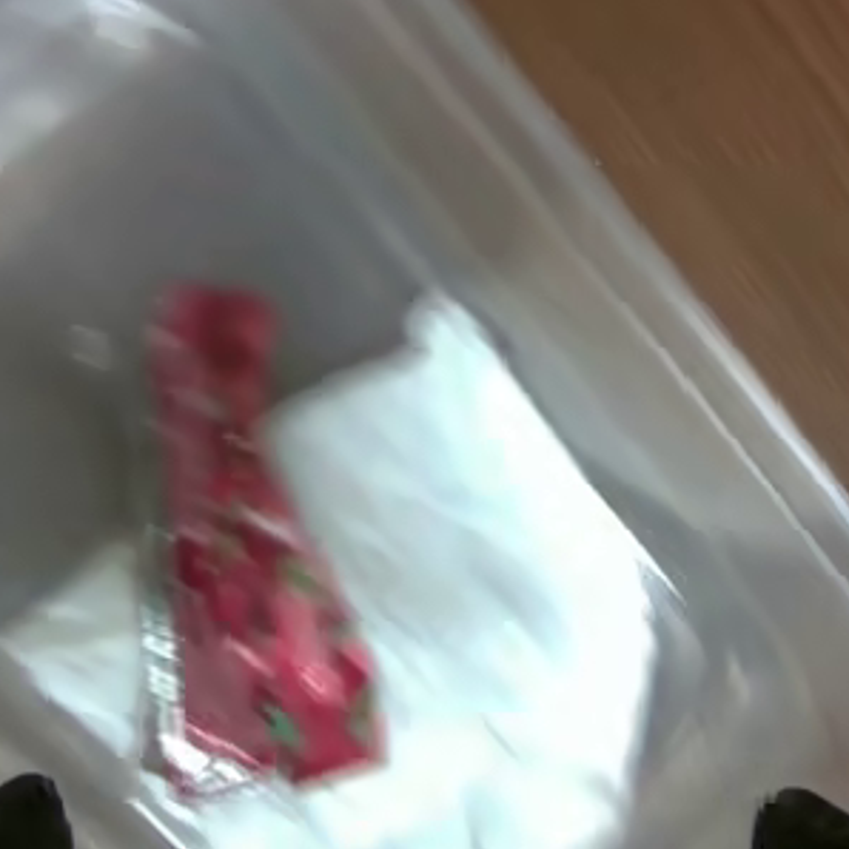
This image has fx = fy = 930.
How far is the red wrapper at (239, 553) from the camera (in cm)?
24.4
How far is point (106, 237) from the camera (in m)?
0.25
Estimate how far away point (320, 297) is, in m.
0.26
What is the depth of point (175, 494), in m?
0.24
